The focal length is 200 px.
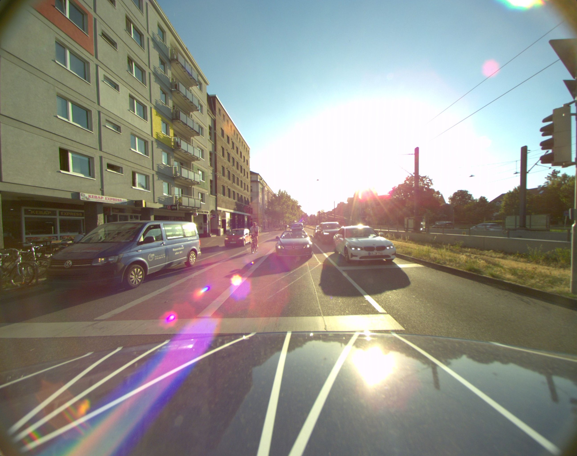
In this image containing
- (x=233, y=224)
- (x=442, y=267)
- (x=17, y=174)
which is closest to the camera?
(x=442, y=267)

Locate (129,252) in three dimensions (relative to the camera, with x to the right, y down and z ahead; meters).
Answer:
(-4.34, 0.61, 5.50)

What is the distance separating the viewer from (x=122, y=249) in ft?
17.6

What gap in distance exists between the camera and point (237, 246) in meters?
16.4

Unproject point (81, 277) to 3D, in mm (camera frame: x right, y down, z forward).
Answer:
(-4827, 1098, 4691)

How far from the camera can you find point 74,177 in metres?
11.2

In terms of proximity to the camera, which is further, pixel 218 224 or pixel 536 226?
pixel 218 224

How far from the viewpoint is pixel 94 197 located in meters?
12.2

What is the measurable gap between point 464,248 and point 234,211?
33.7 metres

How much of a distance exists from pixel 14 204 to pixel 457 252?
23.3 meters

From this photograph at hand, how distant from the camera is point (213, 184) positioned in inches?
1162

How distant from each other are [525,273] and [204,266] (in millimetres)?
11247

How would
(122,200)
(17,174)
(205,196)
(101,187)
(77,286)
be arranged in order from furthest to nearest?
(205,196) > (122,200) > (101,187) > (17,174) > (77,286)

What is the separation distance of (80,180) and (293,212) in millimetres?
64456

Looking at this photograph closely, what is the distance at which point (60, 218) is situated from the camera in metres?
12.7

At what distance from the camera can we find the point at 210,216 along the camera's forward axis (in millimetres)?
27399

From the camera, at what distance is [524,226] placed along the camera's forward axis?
50.7ft

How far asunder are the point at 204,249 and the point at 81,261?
33.4 ft

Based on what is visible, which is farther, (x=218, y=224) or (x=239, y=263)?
(x=218, y=224)

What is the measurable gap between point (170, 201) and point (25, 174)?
1014 cm

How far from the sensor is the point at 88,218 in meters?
12.5

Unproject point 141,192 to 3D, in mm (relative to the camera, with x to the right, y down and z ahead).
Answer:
(-11535, -2980, 15829)

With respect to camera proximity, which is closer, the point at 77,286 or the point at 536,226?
the point at 77,286
